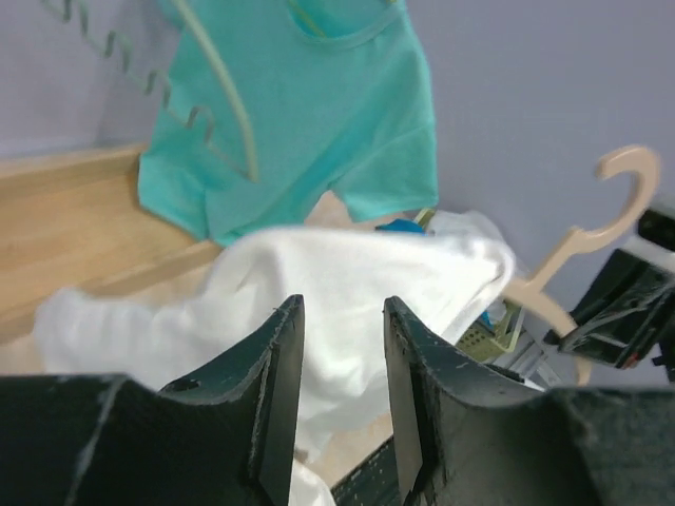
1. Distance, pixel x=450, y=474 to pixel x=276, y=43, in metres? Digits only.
0.587
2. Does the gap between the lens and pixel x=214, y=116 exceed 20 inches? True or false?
true
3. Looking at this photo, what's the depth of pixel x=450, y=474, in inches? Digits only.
2.5
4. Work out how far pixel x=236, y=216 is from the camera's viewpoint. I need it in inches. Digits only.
25.9
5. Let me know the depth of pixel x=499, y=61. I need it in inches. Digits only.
31.0
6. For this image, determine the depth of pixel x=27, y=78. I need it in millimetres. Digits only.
632
